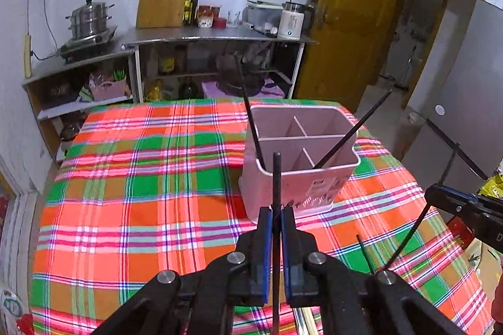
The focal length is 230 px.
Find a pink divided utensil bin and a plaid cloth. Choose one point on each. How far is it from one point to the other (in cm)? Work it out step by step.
Pink divided utensil bin: at (303, 132), depth ≈ 30.6 cm
Plaid cloth: at (144, 197), depth ≈ 30.2 cm
Offset in the image plane ≈ 26.0 cm
Depth offset = 30.6 − 30.2 = 0.4 cm
Total distance = √(offset in the image plane² + depth offset²) = √(26.0² + 0.4²) = 26.0 cm
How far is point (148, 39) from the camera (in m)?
0.913
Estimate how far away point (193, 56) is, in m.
1.365
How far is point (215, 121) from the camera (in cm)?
50.2
